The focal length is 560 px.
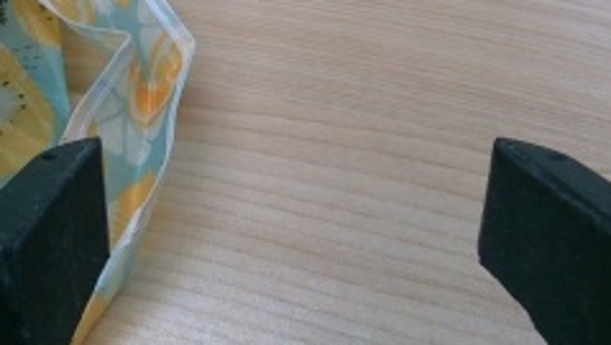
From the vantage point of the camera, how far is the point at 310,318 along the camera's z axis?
0.501ft

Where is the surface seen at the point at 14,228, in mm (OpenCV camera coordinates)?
(-37, 7, 67)

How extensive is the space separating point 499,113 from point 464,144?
18mm

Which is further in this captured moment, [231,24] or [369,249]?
[231,24]

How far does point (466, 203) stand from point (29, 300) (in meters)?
0.132

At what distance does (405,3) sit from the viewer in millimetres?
222

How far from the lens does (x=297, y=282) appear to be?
0.520 ft

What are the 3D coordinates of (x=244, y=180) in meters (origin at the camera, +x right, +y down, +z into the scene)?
(-0.020, 0.002, 0.177)

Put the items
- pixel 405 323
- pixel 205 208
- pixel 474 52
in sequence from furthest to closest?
1. pixel 474 52
2. pixel 205 208
3. pixel 405 323

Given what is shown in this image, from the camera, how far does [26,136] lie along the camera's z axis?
0.626 ft

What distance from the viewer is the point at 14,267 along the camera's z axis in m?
0.064

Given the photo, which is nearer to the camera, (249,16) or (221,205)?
(221,205)

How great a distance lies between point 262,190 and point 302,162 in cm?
1.6

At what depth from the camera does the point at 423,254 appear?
6.40 inches

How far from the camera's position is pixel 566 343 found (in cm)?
8.4

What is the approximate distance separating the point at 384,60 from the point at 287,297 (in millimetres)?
96

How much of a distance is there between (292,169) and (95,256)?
0.093 m

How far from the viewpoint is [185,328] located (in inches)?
5.96

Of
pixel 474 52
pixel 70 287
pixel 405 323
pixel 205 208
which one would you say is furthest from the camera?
pixel 474 52

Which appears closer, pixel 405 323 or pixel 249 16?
pixel 405 323

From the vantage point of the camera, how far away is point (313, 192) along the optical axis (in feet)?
0.572

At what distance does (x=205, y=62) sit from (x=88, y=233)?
0.129 m

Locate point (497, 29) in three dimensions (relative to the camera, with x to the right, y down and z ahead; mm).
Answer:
(71, -54, 212)
